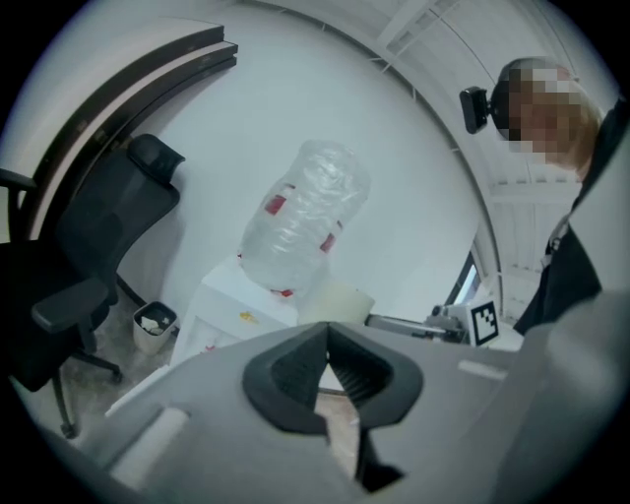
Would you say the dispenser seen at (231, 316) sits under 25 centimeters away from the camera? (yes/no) No.
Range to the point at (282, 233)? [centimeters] 37.4 centimeters.
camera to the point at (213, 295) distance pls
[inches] 11.7 inches.
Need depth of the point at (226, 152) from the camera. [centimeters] 63.4 centimeters.
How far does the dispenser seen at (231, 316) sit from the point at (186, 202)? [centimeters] 70.4 centimeters.
